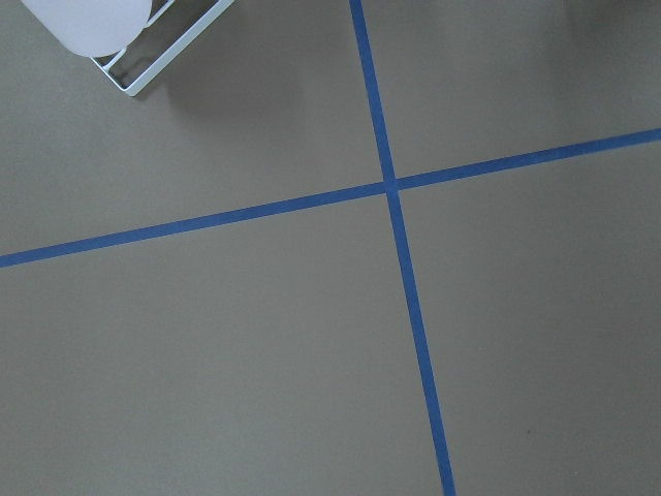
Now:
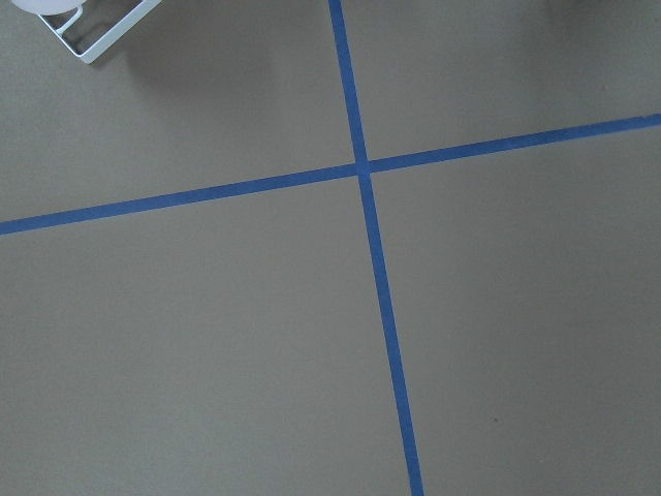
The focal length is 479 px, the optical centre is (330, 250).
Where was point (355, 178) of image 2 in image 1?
[384, 195]
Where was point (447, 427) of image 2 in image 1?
[480, 438]
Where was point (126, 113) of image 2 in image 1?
[167, 140]
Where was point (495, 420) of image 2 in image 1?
[527, 431]
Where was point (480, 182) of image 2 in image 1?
[507, 196]
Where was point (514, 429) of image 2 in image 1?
[548, 440]
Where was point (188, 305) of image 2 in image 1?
[227, 320]
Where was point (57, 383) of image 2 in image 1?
[107, 394]
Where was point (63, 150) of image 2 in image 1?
[111, 177]
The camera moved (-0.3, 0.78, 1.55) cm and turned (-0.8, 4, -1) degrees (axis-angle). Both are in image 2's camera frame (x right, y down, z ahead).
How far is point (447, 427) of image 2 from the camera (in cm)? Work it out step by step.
In image 1: (480, 438)
Lens distortion: small
With the camera's turn undone = (480, 438) rotated by (0.8, -4, 1) degrees = (440, 429)
Parallax in x = 440 - 447 = -7 px, too small to triangulate
Depth: about 39.8 cm
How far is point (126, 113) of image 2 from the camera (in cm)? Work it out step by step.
In image 1: (167, 140)
Lens distortion: small
With the camera's turn undone = (167, 140) rotated by (0.8, -4, 1) degrees = (130, 127)
Parallax in y = 127 - 113 = 14 px
Pixels from centre = 127 - 250 = -123 px
Depth = (focal length * move down - pixels from centre * move ahead) / parallax = (479 * 0.78 - (-123) * 1.55) / 14 = (373.62 - (-190.65)) / 14 = 564.27 / 14 = 40.3 cm
